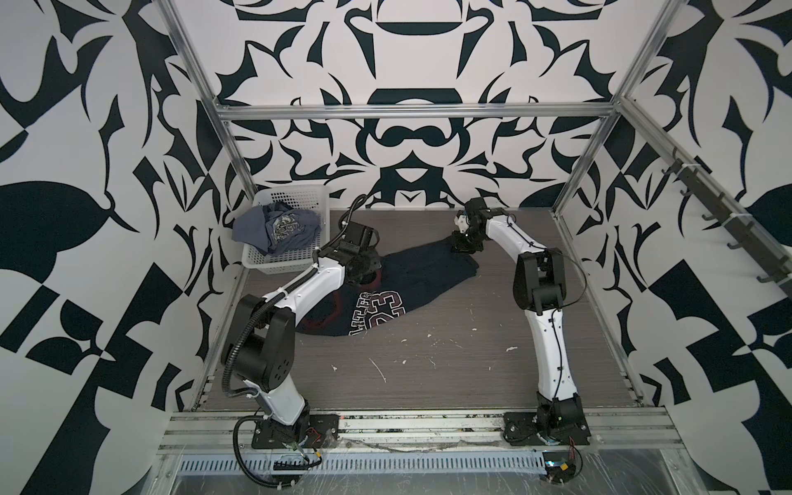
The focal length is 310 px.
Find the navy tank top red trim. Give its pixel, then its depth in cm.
(367, 302), 92.2 cm
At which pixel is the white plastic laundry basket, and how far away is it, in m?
(315, 199), 1.202 m
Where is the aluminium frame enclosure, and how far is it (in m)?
(226, 111), 0.941 m
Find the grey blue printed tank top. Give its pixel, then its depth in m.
(279, 228), 1.071 m
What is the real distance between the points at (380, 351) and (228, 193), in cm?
72.9
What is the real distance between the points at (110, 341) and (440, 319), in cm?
77.7
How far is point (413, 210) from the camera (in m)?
1.28
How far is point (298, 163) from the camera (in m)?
1.12
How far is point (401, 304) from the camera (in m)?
0.97
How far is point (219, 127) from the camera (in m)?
0.97
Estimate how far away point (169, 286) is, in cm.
79.8
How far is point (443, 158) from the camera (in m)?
1.11
